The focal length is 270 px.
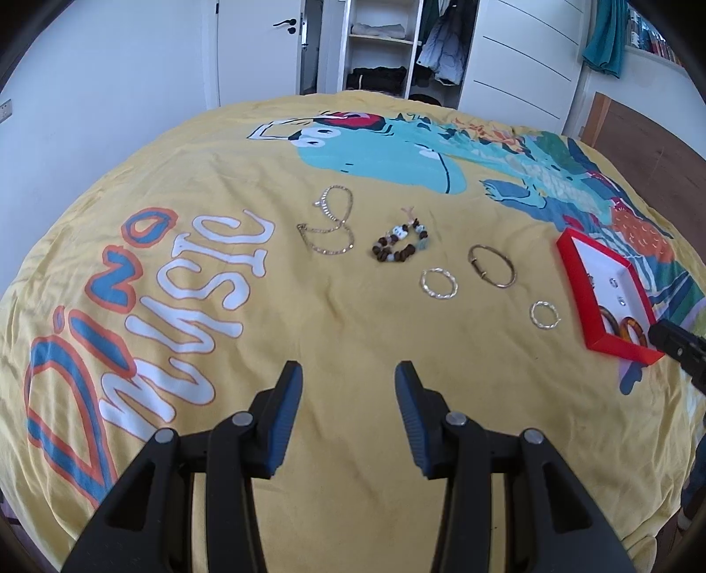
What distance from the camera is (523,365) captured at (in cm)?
21.6

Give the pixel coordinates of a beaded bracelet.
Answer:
(399, 243)

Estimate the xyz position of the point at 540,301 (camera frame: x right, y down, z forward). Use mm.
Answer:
(233, 5, 271)

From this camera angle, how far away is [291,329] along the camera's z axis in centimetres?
22.1

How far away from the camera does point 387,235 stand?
310 millimetres

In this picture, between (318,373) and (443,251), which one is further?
(443,251)

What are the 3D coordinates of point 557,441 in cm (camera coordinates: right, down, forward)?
(18.8, 13.1, 16.4)

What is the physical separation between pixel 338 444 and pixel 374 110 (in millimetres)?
888

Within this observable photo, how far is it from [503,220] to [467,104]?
126.3cm

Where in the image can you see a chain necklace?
[329,227]

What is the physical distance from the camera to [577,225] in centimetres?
41.6

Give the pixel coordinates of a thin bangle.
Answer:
(491, 266)

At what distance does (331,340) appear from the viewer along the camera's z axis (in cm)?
21.9

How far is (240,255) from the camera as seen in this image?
0.267 meters

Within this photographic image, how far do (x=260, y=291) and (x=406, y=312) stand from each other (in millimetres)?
136

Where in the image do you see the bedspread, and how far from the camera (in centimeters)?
(185, 146), 48.3 centimeters

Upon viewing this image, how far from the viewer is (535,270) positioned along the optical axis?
0.996ft

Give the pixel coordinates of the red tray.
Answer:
(594, 256)

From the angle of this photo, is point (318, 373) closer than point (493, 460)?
No

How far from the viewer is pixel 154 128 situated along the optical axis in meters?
1.168

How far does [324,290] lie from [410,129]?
585mm

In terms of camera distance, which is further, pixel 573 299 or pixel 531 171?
pixel 531 171
